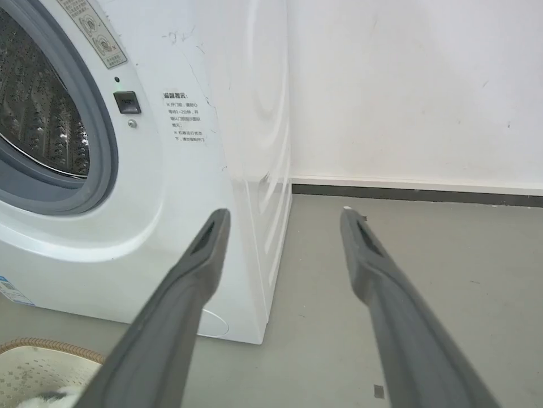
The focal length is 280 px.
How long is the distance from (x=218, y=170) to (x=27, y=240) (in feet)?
1.368

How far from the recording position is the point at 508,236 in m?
0.724

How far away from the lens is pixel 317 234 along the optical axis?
0.789m

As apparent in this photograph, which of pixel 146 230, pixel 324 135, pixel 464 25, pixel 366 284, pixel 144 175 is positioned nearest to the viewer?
pixel 366 284

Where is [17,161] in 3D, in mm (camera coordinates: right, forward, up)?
(-434, 470, 72)

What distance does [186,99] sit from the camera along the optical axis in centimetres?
24.6

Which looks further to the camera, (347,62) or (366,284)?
(347,62)

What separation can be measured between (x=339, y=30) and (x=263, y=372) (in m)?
0.743

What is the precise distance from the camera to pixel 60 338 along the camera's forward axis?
60.1 cm

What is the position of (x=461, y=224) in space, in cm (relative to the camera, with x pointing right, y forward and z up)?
(54.0, 77.2, -5.9)

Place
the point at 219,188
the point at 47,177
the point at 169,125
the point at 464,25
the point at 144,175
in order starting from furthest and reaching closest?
the point at 464,25, the point at 47,177, the point at 144,175, the point at 219,188, the point at 169,125

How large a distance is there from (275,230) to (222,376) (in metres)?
0.295

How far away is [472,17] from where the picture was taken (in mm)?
565

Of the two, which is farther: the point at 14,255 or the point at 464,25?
the point at 464,25

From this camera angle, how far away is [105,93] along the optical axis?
0.281 m

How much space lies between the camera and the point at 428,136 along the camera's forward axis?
2.413 ft

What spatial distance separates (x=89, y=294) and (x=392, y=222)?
75.7cm

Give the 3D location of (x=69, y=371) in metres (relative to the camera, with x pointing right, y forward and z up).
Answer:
(-0.338, 0.461, -0.280)

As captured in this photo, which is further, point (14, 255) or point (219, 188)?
point (14, 255)

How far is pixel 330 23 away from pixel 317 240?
0.536m

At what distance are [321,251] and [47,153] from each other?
2.079 ft

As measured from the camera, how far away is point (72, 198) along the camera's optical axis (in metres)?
0.389

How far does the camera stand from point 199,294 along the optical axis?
0.080 m
